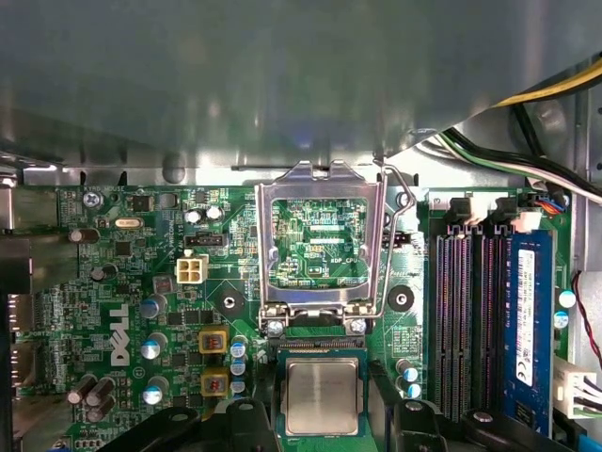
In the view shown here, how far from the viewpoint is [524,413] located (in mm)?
149

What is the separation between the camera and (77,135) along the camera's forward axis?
0.324ft

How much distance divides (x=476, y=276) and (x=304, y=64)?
0.141 metres

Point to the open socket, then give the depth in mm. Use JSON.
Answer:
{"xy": [320, 347], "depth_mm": 155}

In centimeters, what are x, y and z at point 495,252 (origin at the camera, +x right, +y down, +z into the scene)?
(8.4, 1.0, 16.0)

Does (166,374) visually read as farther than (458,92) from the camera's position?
Yes

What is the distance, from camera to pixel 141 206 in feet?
0.509

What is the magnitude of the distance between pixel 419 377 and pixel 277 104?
14.3cm

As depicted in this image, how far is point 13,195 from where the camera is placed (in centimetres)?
12.7

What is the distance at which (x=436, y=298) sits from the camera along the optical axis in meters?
0.164

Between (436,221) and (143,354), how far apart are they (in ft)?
0.445

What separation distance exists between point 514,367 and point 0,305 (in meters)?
0.187

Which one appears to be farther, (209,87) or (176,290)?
(176,290)

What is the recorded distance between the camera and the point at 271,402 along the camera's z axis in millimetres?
121

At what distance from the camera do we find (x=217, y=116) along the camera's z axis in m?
0.081

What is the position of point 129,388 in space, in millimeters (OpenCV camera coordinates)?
(-73, 67, 157)

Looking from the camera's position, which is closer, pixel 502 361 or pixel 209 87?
pixel 209 87

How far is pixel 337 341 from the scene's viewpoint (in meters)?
0.158
